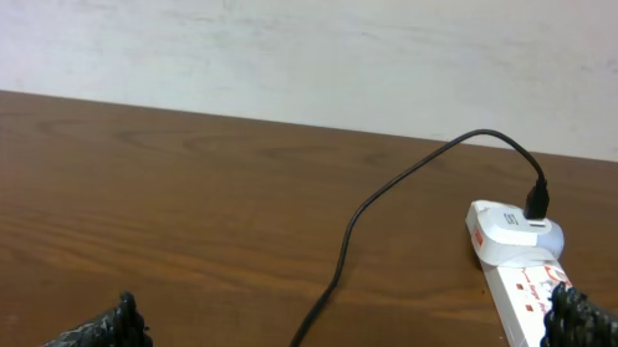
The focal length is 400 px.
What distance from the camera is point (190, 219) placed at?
0.41 meters

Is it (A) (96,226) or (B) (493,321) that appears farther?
(A) (96,226)

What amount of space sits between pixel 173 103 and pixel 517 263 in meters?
0.54

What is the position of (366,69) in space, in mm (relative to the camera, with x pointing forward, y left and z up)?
(577, -82, 148)

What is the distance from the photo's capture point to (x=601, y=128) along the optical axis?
0.56 metres

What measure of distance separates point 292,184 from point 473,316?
24.8 cm

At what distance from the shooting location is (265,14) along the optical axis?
0.56 metres

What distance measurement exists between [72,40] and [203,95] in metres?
0.20

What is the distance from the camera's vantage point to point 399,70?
1.874ft

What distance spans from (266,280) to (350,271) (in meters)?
0.07

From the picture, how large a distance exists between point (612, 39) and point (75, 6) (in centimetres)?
73.5

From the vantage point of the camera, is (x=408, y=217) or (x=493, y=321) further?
(x=408, y=217)

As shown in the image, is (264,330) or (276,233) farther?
(276,233)

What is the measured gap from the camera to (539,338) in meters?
0.26

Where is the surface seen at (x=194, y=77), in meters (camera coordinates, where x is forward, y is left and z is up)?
(0.622, 0.169, 0.142)

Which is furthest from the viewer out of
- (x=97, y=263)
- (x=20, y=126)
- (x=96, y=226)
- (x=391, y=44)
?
(x=20, y=126)

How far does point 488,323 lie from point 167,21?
0.55 meters

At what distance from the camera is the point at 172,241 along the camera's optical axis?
381 mm

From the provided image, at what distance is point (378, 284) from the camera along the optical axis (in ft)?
1.11

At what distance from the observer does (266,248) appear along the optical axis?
1.238ft

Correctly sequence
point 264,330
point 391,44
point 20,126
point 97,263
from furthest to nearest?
point 20,126 > point 391,44 > point 97,263 > point 264,330

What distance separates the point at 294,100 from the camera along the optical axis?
616 millimetres

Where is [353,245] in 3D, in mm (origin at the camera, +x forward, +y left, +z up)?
(385, -44, -70)
